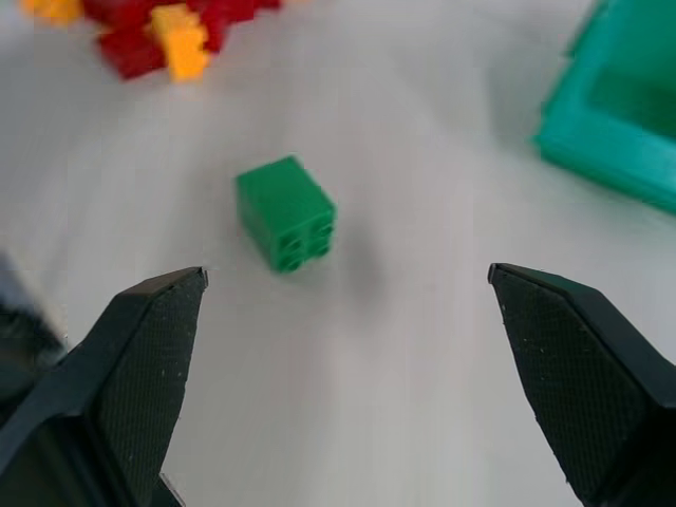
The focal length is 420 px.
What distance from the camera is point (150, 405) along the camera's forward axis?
70 mm

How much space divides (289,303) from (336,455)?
0.066 metres

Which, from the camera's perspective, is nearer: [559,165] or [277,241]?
[277,241]

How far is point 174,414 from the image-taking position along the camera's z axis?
8.0 centimetres

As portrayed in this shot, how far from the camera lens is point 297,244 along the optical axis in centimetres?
18.3

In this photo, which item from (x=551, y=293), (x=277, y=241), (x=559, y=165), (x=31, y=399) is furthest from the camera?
(x=559, y=165)

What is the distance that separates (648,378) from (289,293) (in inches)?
5.80

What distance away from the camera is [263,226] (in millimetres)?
178

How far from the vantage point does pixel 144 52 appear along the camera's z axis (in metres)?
0.256

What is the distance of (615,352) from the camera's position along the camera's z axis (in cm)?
6.3

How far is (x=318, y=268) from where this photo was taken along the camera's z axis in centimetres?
20.0

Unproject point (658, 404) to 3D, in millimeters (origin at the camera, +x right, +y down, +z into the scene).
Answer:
(44, 21, 56)

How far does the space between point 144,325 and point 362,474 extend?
0.115m

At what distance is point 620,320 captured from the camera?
0.069 metres

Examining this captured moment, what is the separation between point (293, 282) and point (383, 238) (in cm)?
5.3

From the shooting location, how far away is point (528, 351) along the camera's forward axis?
0.086 meters

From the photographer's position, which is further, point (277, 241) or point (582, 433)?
point (277, 241)

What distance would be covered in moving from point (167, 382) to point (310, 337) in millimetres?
106

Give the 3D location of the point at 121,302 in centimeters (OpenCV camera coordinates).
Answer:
(-3.7, 0.9, 7.3)

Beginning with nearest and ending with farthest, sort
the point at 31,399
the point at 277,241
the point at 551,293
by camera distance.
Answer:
the point at 31,399 → the point at 551,293 → the point at 277,241

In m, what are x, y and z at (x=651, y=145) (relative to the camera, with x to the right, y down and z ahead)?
(0.175, -0.059, 0.228)

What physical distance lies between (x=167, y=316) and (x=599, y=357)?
0.075 metres
